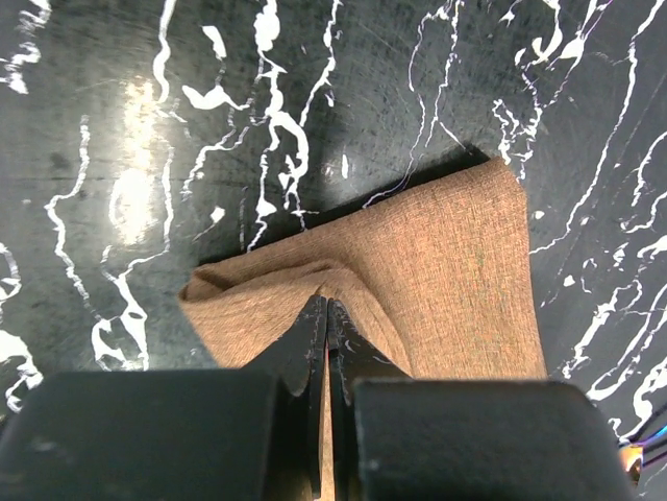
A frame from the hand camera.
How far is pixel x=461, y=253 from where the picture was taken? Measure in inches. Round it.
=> about 8 inches
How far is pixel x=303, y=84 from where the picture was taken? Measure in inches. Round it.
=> about 6 inches
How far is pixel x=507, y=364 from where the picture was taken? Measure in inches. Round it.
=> about 9 inches
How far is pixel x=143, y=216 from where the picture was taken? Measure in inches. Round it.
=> about 7 inches
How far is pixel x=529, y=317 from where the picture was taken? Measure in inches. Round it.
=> about 8 inches
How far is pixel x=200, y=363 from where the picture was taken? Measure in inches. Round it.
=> about 8 inches
